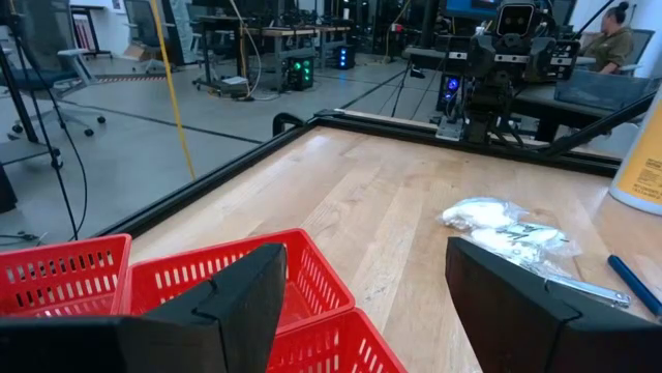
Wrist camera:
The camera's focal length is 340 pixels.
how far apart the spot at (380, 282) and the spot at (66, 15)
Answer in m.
3.98
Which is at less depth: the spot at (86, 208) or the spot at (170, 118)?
spot at (86, 208)
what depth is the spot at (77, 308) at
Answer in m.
0.29
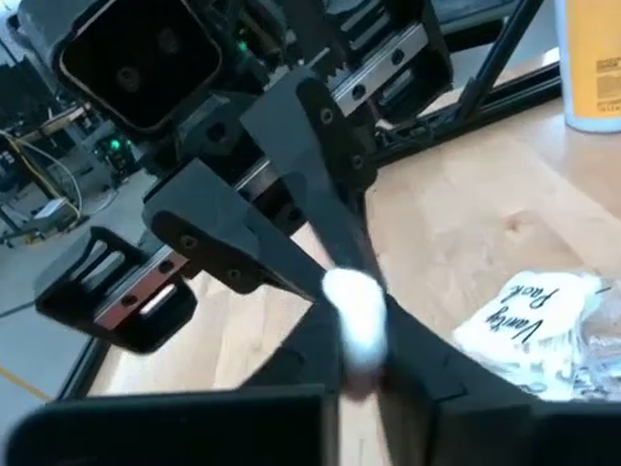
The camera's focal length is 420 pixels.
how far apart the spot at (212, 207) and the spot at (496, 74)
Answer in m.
0.51
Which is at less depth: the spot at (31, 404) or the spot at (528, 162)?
spot at (528, 162)
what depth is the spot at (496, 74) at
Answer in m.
0.53
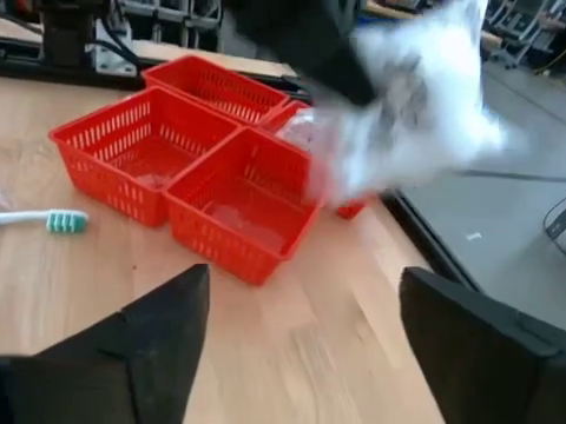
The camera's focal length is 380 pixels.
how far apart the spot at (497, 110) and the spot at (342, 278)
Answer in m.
4.33
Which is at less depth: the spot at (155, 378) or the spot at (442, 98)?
spot at (155, 378)
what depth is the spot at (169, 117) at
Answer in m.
0.42
